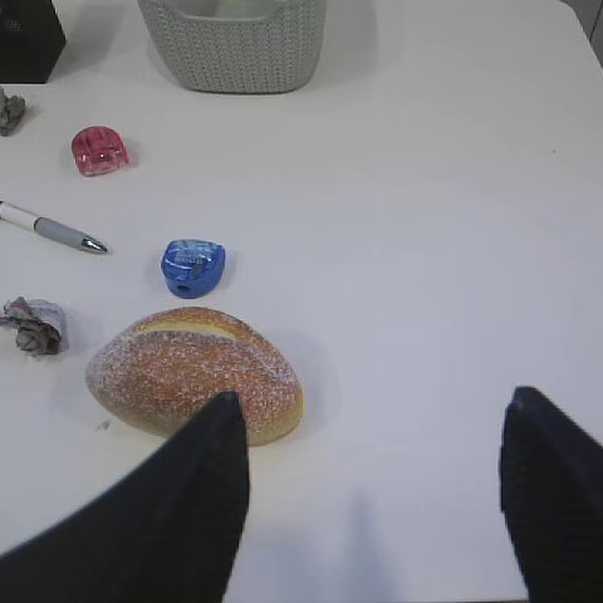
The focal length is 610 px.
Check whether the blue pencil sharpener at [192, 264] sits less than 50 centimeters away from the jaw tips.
yes
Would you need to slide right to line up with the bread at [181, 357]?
no
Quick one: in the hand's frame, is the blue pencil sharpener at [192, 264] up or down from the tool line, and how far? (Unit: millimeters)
down by 85 millimeters
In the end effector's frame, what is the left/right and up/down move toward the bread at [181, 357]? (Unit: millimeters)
left by 92 millimeters, down by 91 millimeters
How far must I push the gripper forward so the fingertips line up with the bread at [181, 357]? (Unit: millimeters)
167 millimeters
